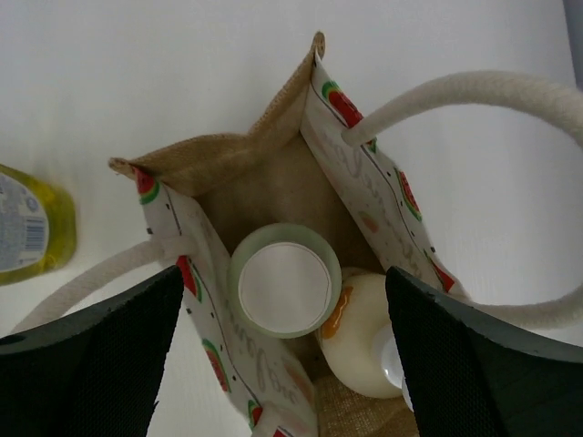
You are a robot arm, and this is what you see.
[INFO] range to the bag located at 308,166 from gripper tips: 0.209 m
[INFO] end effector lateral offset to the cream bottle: 0.042 m to the right
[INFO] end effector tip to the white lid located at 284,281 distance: 0.037 m
